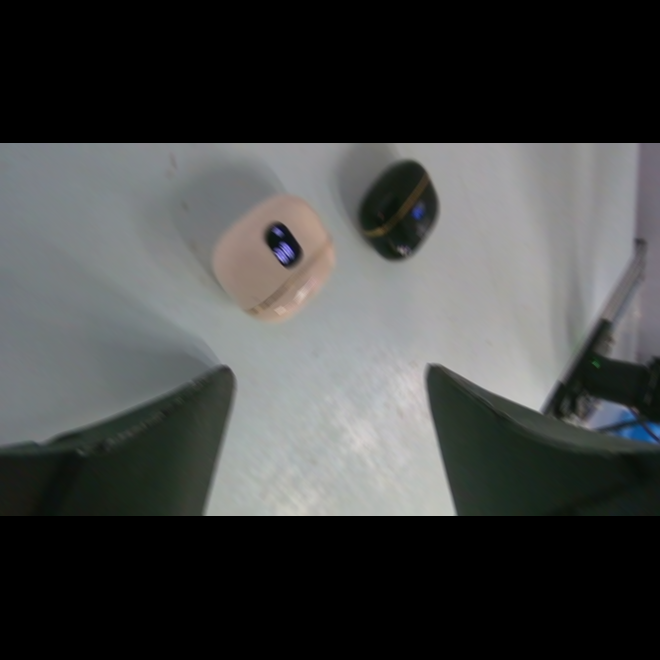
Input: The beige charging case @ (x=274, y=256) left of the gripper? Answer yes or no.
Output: Yes.
